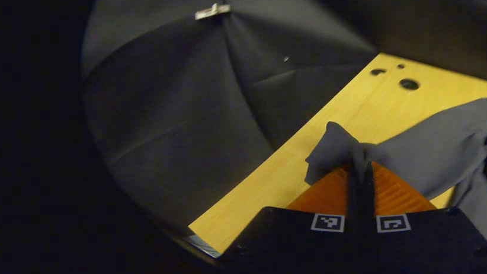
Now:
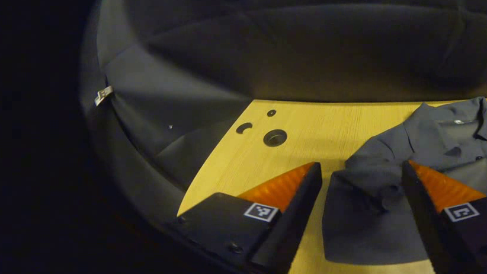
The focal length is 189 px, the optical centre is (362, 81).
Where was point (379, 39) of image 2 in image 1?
out of view
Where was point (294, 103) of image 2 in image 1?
[418, 63]
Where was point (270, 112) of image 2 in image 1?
[400, 65]
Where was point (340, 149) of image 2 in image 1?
[463, 103]
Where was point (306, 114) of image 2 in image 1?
[434, 75]
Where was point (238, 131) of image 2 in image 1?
[372, 74]
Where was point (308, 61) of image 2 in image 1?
[462, 34]
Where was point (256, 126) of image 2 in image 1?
[389, 72]
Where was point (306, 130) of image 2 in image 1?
[433, 84]
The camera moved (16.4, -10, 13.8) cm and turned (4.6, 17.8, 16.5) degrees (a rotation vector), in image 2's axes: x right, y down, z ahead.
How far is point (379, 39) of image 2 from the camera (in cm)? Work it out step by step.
In image 1: out of view, so can't triangulate
Depth by eye ≈ 28.6 cm
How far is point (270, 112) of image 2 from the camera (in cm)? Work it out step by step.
In image 1: (400, 65)
Lens distortion: too large to triangulate
Depth by eye ≈ 43.4 cm
